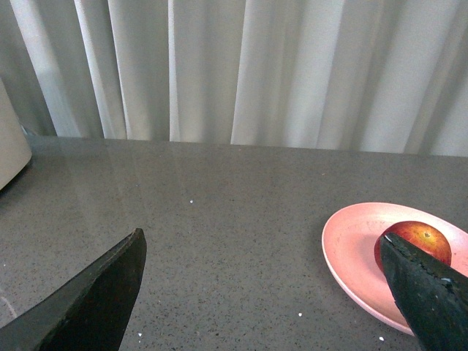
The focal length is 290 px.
Prompt: If the hand keeps moving straight where it points, how far until the fingertips are level with the plate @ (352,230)? Tell me briefly.
Response: Roughly 27 cm.

Prompt: To center the gripper on the plate, go left or right? Tell me briefly.
Response: From what I can see, right.

Prompt: What's the spacing between the jaw tips and the apple? Tell me briefly.
Response: I estimate 32 cm.

